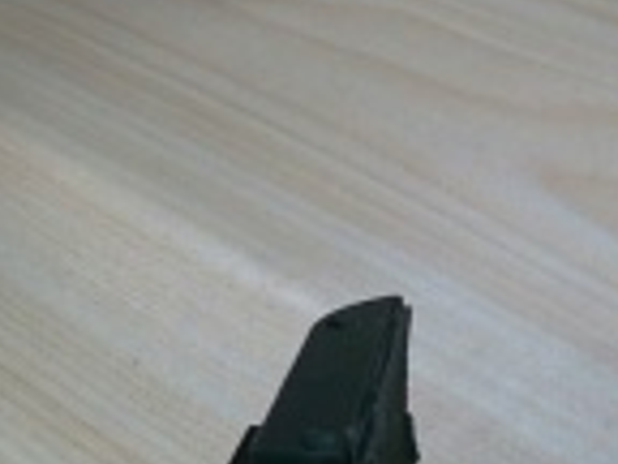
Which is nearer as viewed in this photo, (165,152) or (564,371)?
(564,371)

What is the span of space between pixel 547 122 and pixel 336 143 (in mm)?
46

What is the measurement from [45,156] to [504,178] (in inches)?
3.94

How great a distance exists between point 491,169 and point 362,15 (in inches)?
2.36

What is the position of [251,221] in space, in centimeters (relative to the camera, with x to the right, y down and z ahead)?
(-1.1, -0.2, 19.6)

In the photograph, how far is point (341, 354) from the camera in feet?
0.298

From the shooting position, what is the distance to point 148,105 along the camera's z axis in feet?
0.735

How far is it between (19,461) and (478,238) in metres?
0.092

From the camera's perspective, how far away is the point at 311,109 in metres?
0.214

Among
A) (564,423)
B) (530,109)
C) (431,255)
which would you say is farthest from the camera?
(530,109)

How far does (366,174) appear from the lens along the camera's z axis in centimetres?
19.9

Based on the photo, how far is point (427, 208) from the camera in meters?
0.190

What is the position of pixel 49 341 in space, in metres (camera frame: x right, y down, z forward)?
(-0.047, 0.021, 0.185)

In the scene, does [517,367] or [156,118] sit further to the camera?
[156,118]

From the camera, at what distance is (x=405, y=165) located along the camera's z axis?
19.8cm

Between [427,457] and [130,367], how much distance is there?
0.058 metres

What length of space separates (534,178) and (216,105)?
0.075m

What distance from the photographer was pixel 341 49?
225 mm

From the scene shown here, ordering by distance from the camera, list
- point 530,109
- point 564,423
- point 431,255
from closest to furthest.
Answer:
point 564,423 < point 431,255 < point 530,109

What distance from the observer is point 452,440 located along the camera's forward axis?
15.6cm

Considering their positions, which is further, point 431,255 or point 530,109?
point 530,109

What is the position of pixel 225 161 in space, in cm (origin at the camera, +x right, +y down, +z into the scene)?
(-1.7, -1.5, 20.8)

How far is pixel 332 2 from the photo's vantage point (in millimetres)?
236
